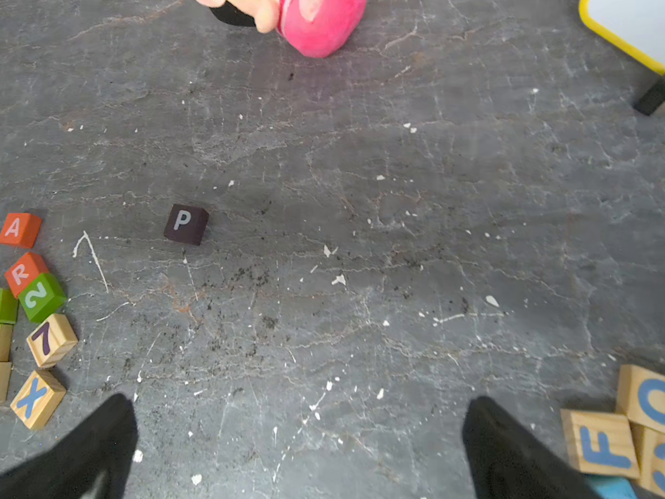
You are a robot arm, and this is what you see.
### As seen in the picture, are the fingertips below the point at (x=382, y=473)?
No.

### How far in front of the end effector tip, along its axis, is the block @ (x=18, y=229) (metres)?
Roughly 0.243 metres ahead of the tips.

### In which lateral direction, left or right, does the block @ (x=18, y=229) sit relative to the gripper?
Left, as far as I can tell.

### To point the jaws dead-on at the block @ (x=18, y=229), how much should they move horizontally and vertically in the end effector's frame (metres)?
Move 0.282 metres left and 0.092 metres down.

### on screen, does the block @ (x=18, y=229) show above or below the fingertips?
The block @ (x=18, y=229) appears above the fingertips in the picture.

